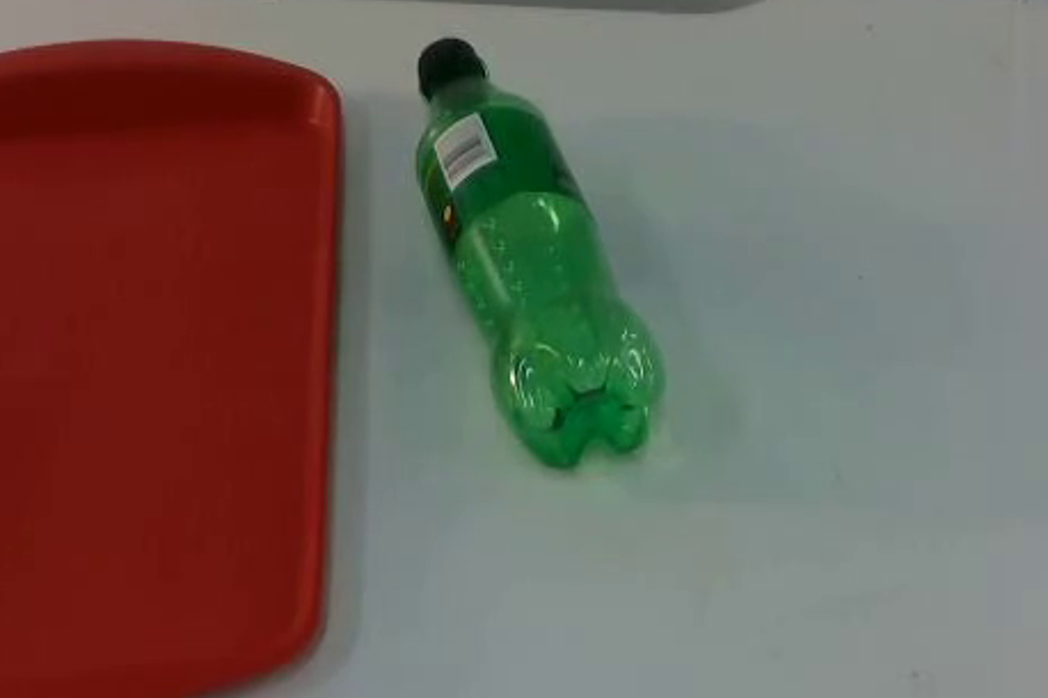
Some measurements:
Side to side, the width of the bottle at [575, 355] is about 2.2 in.
